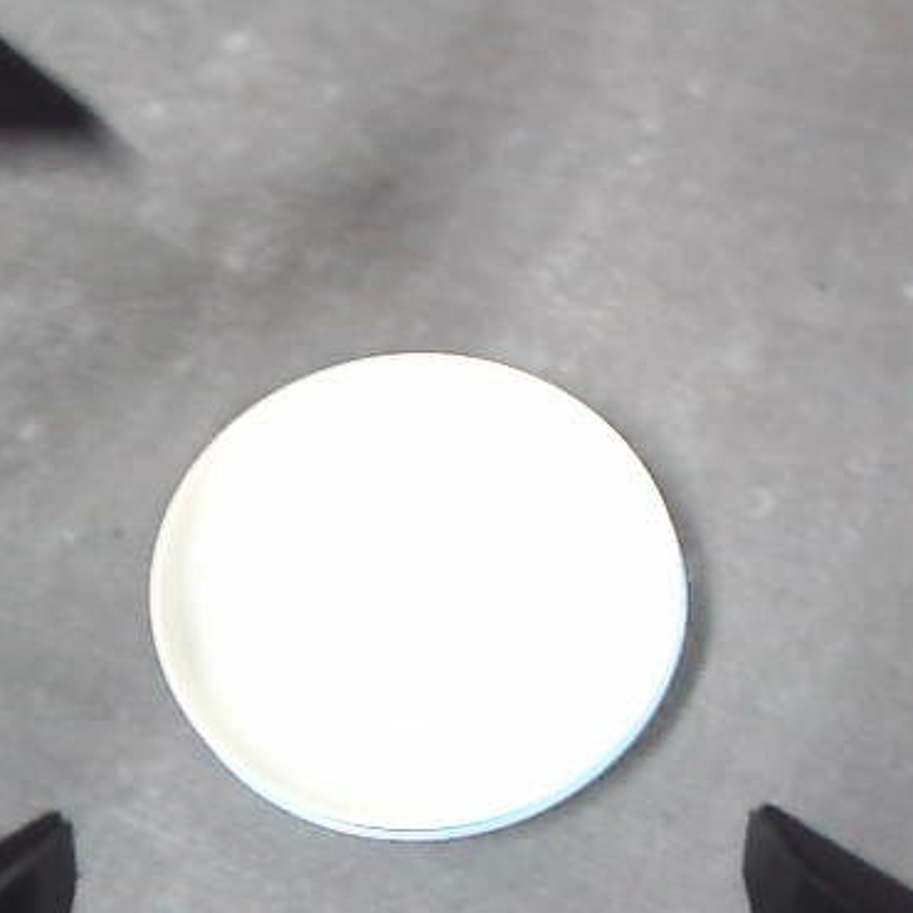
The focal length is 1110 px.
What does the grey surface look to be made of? Possibly concrete or stone
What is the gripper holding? Nothing
how far in front of the tool tip is the white plate near (x=415, y=595), along the approach
Use cm. Roughly is fine. 32
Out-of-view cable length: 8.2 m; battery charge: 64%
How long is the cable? The cable is 8.2 m long.
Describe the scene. A round, white, shallow dish with a raised rim lies on a mottled grey surface. Dark gripper tips show at the two bottom corners, and a blurry black shape pokes in at the top left.
